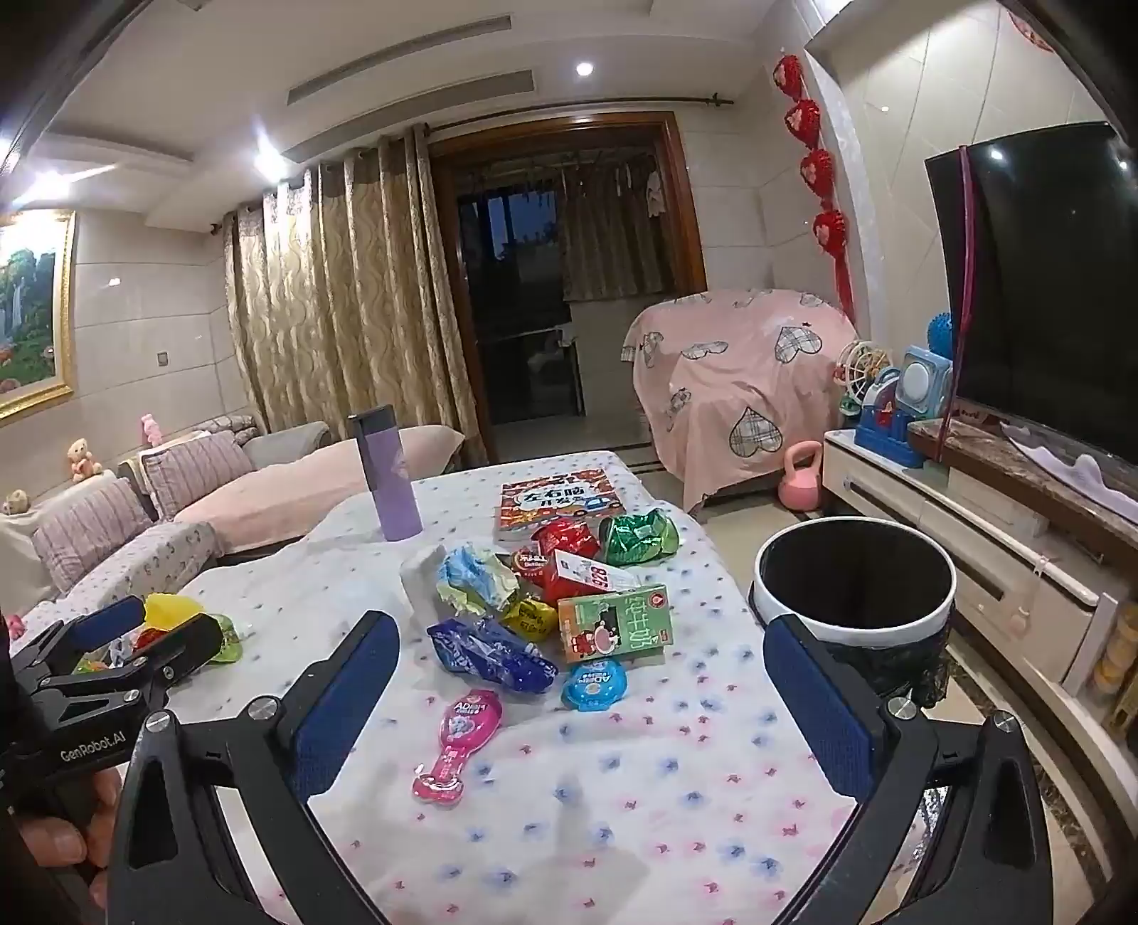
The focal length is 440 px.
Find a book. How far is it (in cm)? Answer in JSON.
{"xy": [559, 501], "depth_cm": 59.2}
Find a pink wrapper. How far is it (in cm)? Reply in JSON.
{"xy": [459, 741], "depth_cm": 25.1}
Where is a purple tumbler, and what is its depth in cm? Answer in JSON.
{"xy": [387, 472], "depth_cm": 57.5}
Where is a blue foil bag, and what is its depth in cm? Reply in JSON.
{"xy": [491, 652], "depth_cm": 29.2}
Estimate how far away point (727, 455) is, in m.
1.53
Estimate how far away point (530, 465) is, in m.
0.84
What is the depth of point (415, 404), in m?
2.36
